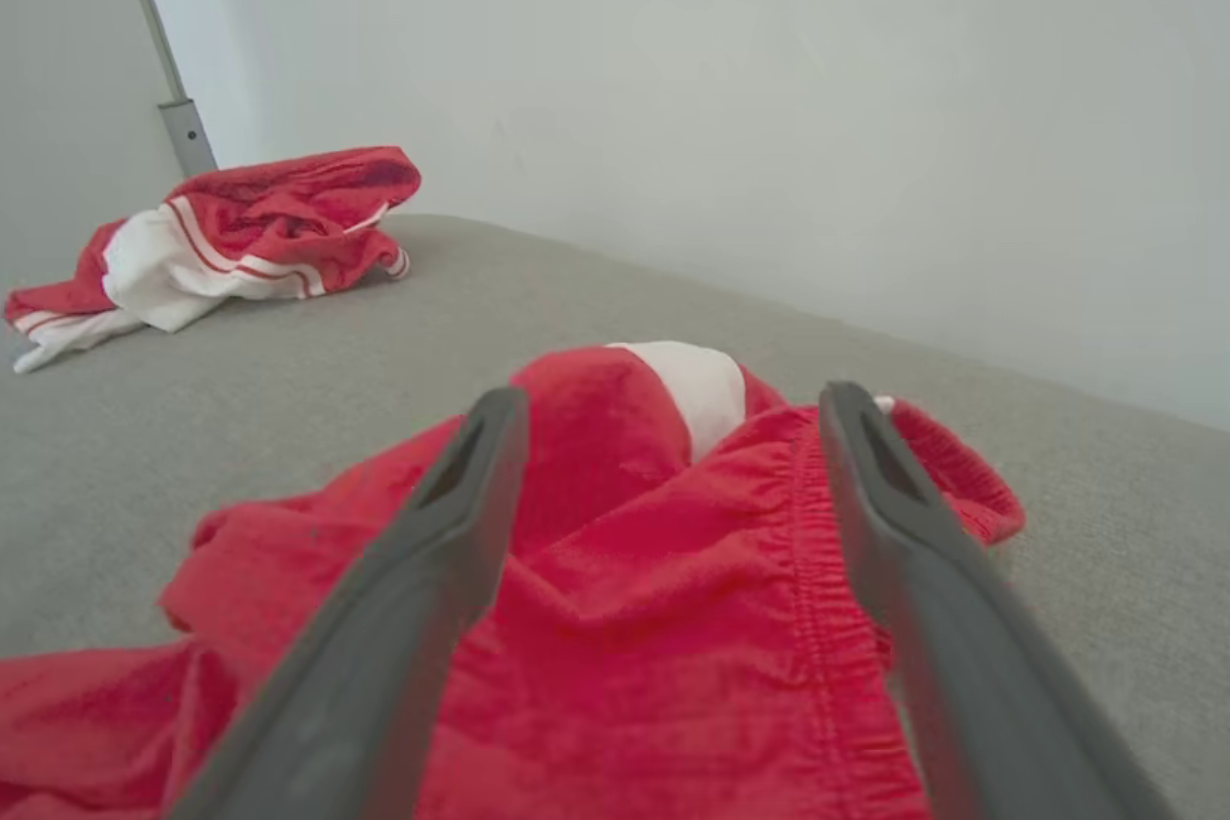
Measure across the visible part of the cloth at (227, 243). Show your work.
Real size ~ 25.3 cm
Opposite edges: (8, 300), (407, 198)
Apparent size = sqrt((407 - 8)**2 + (300 - 198)**2) = 412 px
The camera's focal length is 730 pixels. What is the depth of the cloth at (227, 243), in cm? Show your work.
Depth = focal length * real size / apparent size = 730 * 25.3 / 412 = 44.8 cm
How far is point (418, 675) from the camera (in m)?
0.07
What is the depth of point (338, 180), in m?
0.50
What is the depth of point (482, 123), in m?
0.78
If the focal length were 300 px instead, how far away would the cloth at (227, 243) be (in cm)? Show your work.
Depth = focal length * real size / apparent size = 300 * 25.3 / 412 = 18.4 cm
